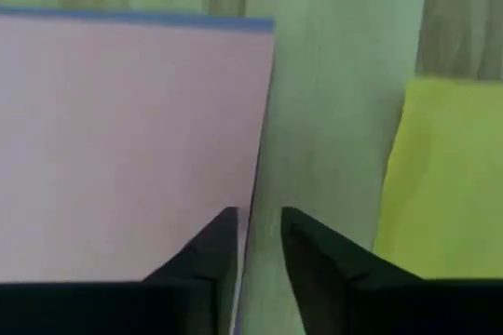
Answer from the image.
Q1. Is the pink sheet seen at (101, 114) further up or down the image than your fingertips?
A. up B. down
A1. A. up

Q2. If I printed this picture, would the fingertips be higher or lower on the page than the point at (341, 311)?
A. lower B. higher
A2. B. higher

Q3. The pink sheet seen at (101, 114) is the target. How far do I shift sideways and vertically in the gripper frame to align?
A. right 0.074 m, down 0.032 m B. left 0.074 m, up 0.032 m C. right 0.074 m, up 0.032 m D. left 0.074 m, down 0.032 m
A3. B. left 0.074 m, up 0.032 m

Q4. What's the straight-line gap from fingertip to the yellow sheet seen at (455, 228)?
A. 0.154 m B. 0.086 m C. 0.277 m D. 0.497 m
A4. B. 0.086 m

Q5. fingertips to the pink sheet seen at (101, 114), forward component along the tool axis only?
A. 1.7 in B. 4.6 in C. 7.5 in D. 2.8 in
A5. A. 1.7 in

